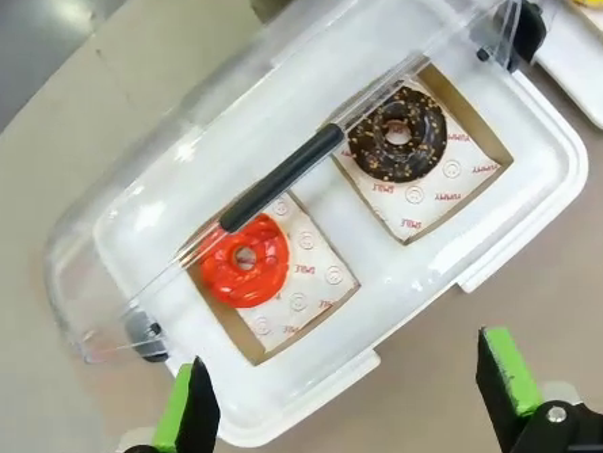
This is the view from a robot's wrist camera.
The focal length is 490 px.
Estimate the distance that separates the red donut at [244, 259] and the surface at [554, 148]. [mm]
315mm
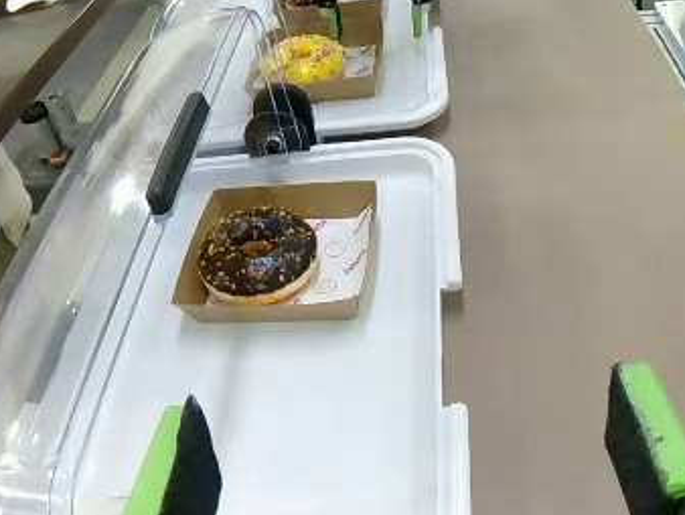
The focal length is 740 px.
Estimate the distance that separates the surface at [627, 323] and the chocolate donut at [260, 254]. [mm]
274mm
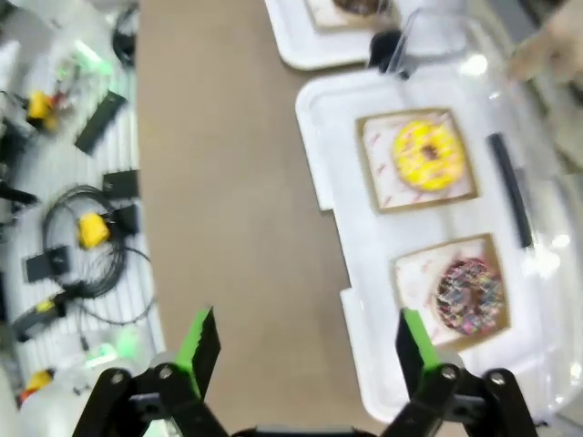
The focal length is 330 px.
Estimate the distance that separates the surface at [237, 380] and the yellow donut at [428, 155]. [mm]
375mm
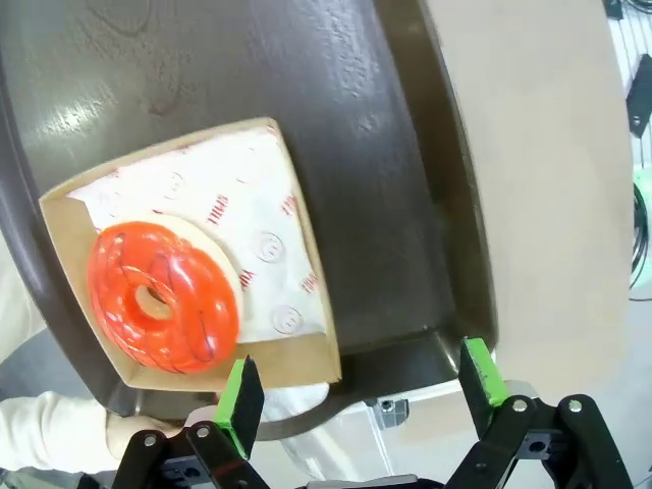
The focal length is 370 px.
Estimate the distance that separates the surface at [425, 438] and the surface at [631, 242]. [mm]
444mm
